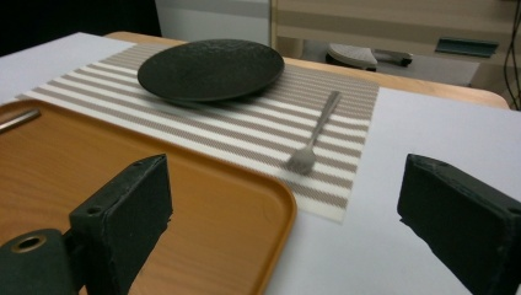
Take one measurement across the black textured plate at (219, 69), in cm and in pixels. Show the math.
Physical size: about 20.2 cm
Opposite edges: (138, 76), (283, 63)
Apparent size = sqrt((283 - 138)^2 + (76 - 63)^2) = 146 px
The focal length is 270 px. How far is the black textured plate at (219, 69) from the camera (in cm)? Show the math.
Distance from the camera = focal length * physical size / apparent size = 270 * 20.2 / 146 = 37.4 cm
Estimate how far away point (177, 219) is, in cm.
20.7
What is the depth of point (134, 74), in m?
0.416
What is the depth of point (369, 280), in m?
0.173
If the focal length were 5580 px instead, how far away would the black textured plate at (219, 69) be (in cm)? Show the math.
Distance from the camera = focal length * physical size / apparent size = 5580 * 20.2 / 146 = 772.0 cm
